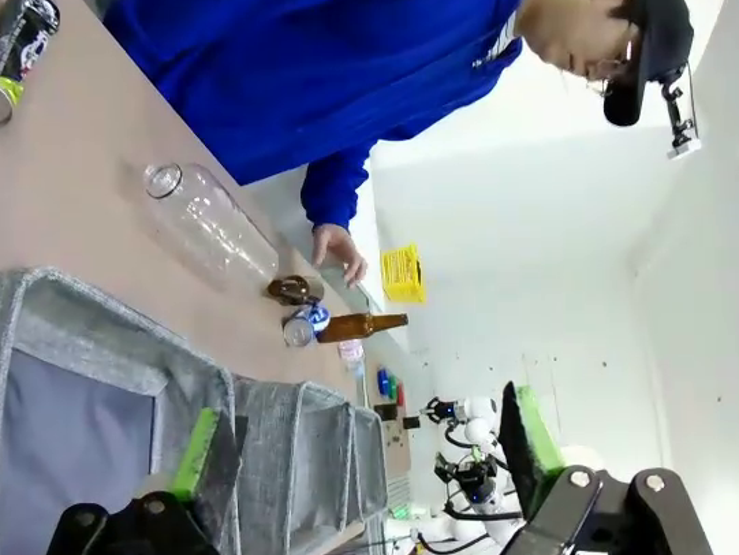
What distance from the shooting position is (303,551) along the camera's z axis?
1.852 feet

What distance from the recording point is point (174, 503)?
9.5cm

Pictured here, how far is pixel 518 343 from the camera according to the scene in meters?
3.606

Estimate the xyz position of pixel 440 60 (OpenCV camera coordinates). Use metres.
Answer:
(0.097, -0.287, 0.613)

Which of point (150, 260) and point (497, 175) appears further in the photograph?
point (497, 175)

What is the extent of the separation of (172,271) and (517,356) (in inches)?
133.21

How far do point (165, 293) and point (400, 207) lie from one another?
2.467 m

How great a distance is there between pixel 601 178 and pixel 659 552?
9.209ft

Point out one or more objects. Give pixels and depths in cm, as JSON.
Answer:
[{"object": "crushed dark can", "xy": [3, 58], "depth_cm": 24.2}]

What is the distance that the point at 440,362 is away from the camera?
12.242 feet

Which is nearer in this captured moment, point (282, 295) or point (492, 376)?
point (282, 295)

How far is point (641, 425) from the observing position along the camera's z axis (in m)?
3.169

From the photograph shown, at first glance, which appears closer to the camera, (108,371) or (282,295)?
(108,371)

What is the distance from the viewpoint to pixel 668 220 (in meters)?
2.642

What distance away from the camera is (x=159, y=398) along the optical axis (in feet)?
1.465

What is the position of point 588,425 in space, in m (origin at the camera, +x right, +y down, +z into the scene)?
(1.609, 1.079, 3.287)

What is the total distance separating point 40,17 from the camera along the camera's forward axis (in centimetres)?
27.1

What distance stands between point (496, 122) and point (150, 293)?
6.713 ft
